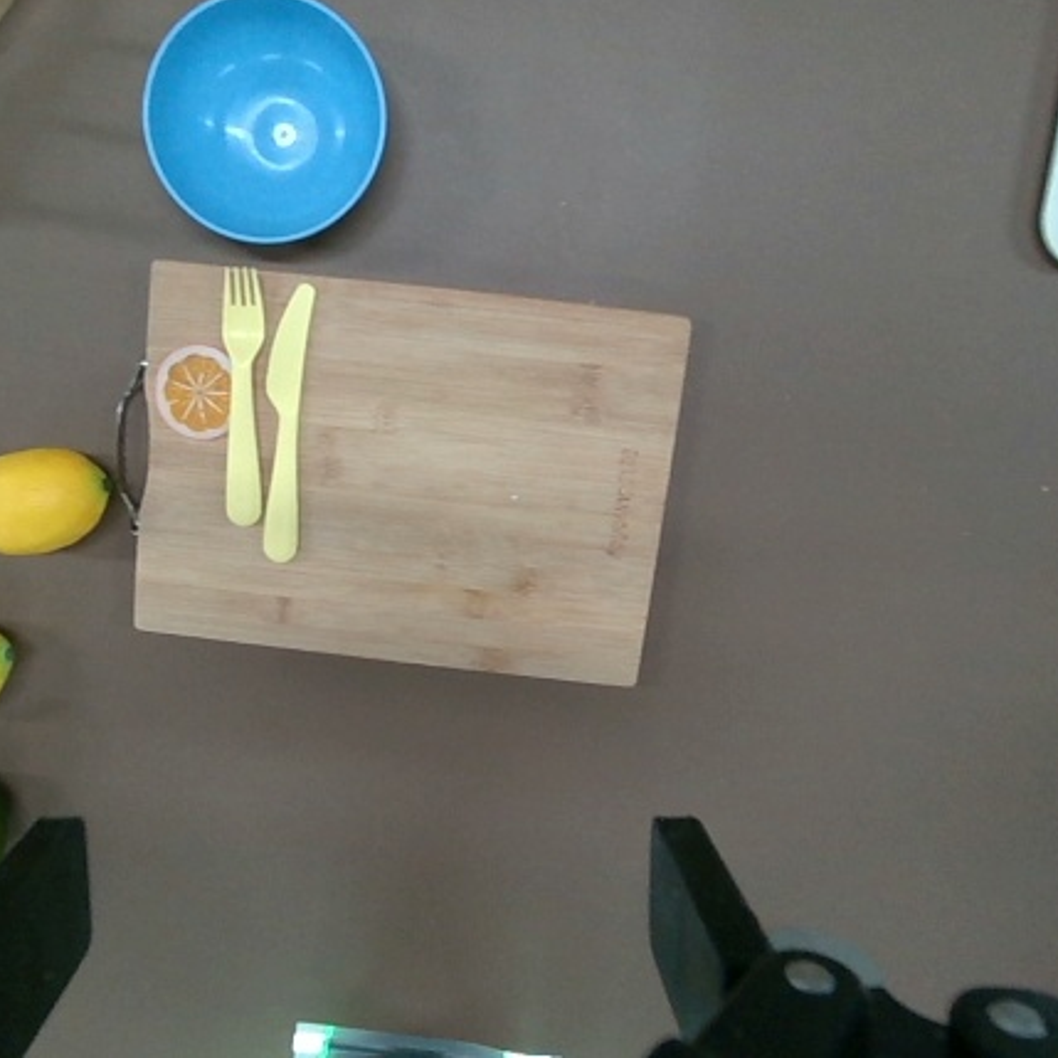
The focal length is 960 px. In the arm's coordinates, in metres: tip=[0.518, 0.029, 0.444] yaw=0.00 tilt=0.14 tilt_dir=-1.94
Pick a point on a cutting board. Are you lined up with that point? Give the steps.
Cutting board: at (487, 430)
Where the gripper would land: (450, 425)
Error right in the image ≈ 0.023 m
Error up in the image ≈ -0.003 m
Image right, in the arm's axes = (cos(yaw), sin(yaw)) = (cos(0.00), sin(0.00)) = (1.000, 0.000)
Image up, in the arm's axes = (-sin(yaw), cos(yaw)) = (0.000, 1.000)
Move = error right · image right + error up · image up = 0.023 · (1.000, 0.000) + (-0.003) · (0.000, 1.000) = (0.023, -0.003) m
Goal = tip + move = (0.518, 0.029) + (0.023, -0.003) = (0.541, 0.026) m
Distance to move = √(0.023² + (-0.003)²) = 0.023 m
Lined up (within 0.02 m)? 0.023 ≥ 0.02, so no
